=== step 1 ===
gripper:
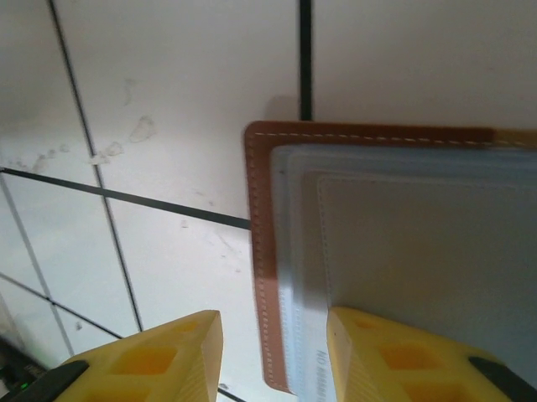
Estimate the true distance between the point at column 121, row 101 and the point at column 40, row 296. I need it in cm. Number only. 19.9
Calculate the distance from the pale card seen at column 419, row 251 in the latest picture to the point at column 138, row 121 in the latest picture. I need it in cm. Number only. 10.2
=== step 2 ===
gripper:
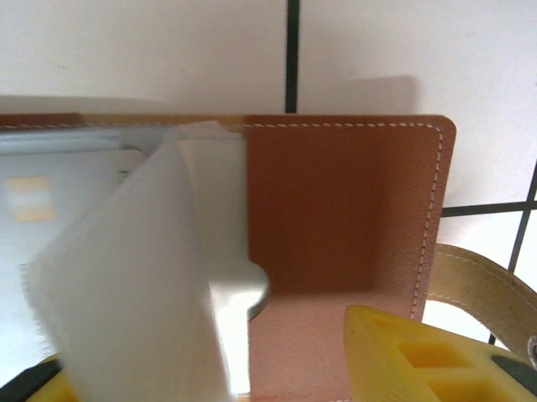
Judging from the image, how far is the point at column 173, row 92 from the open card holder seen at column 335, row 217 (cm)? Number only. 5.8
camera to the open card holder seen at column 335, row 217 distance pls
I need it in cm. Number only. 9.9
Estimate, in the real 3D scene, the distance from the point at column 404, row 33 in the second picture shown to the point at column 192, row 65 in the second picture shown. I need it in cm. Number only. 6.4
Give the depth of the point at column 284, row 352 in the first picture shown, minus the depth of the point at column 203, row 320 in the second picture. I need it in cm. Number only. 2.9
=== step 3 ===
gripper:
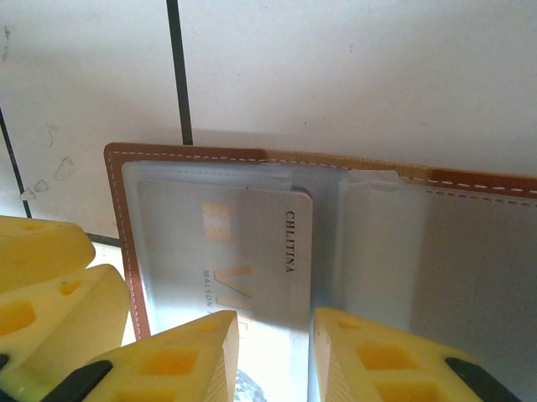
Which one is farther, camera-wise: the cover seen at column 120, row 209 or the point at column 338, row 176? cover seen at column 120, row 209
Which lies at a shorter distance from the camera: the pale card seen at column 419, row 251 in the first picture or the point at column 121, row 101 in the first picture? pale card seen at column 419, row 251 in the first picture
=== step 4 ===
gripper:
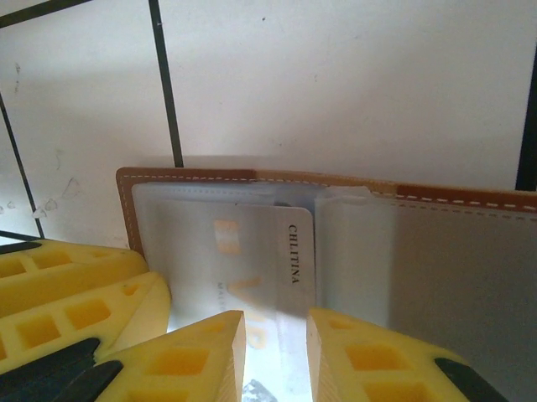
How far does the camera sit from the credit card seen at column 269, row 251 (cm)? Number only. 9.8
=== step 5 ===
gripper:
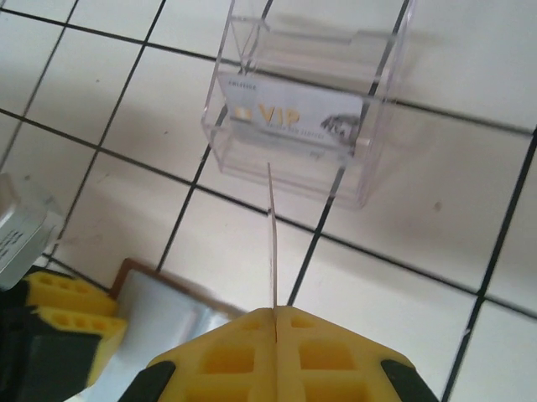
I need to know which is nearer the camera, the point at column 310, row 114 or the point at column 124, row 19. point at column 310, row 114
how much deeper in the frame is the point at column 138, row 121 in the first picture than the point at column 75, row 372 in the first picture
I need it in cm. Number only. 5.9
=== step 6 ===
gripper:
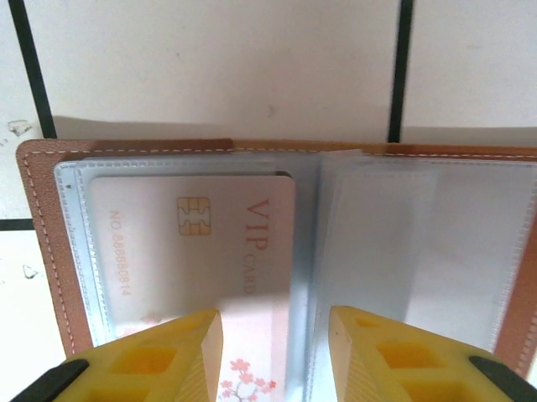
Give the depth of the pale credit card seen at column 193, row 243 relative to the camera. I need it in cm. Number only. 9.4
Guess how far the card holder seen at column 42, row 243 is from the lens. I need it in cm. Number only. 9.9
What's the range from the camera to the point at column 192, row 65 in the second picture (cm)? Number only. 8.9
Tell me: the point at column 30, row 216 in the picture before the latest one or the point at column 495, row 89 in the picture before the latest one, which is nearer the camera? point at column 30, row 216 in the picture before the latest one
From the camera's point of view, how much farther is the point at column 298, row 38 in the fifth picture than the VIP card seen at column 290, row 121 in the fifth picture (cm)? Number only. 4.1
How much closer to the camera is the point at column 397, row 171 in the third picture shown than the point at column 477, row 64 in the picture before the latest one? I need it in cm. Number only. 12.6
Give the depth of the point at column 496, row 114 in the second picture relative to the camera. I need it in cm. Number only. 11.5
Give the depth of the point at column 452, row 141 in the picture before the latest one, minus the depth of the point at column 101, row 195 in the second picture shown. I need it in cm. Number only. 12.1
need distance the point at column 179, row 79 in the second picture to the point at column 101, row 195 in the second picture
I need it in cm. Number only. 3.7
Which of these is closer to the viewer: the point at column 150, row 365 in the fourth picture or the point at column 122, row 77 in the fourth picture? point at column 150, row 365 in the fourth picture
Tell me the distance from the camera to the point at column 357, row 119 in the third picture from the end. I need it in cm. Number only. 8.6
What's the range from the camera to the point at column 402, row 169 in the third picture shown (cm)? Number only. 8.2
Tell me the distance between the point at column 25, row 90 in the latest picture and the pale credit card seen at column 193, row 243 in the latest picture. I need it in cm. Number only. 6.4
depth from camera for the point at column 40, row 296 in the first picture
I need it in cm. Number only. 24.4
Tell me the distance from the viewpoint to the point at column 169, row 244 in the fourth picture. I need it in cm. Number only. 11.5
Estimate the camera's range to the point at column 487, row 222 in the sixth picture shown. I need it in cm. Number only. 10.6
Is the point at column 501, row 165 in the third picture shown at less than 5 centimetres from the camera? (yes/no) no
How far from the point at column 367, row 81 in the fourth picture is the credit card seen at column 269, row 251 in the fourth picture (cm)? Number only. 5.3
